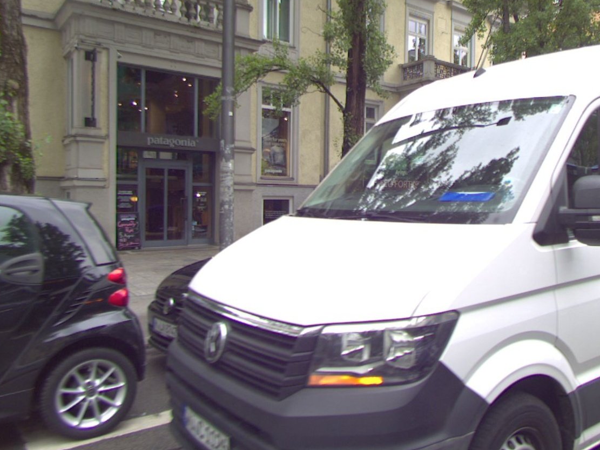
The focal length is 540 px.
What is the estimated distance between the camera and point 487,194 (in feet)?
7.85

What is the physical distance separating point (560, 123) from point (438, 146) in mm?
1842

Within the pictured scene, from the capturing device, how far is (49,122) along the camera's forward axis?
14460 mm

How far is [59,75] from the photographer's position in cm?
1452

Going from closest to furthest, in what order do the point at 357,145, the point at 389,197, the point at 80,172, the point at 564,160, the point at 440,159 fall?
the point at 564,160
the point at 389,197
the point at 357,145
the point at 440,159
the point at 80,172

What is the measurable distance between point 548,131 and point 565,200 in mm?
331

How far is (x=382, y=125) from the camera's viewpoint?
380cm

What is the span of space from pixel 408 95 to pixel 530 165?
182 cm

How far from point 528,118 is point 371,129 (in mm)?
1597

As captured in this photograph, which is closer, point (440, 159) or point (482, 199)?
point (482, 199)

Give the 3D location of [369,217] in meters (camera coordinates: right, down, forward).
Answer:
(0.36, -0.03, 2.69)

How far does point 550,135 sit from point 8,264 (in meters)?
3.15

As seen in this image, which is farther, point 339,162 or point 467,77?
point 339,162

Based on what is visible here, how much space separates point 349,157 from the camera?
3913 millimetres

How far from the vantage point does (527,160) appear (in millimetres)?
2391

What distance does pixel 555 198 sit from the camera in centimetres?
231

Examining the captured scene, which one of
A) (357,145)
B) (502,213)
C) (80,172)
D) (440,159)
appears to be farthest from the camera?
(80,172)

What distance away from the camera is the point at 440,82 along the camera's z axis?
373cm

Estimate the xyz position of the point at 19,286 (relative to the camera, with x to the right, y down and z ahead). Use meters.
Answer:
(-1.65, 0.35, 3.47)

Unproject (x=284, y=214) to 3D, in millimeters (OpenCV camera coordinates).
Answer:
(-90, -65, 3584)

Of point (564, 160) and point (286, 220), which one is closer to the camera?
point (564, 160)

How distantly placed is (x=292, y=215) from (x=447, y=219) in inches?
45.9

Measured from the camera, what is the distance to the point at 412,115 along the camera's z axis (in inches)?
141
